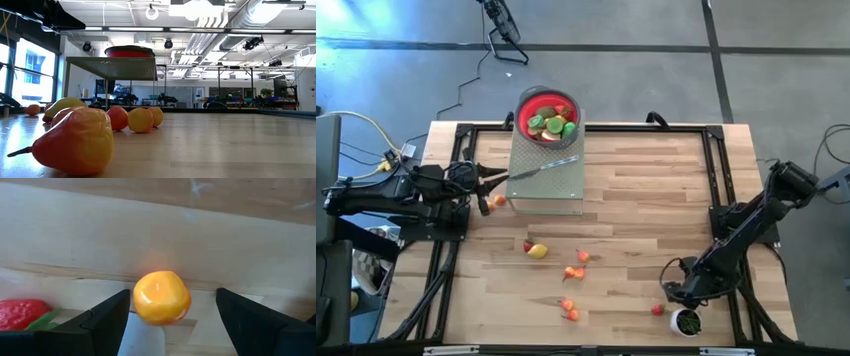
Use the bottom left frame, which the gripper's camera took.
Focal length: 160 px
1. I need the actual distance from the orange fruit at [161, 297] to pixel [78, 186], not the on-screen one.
0.062 m
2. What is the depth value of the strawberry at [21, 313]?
0.099 m
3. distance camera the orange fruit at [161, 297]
0.079 m
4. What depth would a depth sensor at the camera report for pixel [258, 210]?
0.074 m
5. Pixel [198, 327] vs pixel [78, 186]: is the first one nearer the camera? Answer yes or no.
no
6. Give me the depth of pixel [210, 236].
0.084 m
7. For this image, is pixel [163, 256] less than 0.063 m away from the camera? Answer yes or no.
no
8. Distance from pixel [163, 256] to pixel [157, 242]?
0.010 m
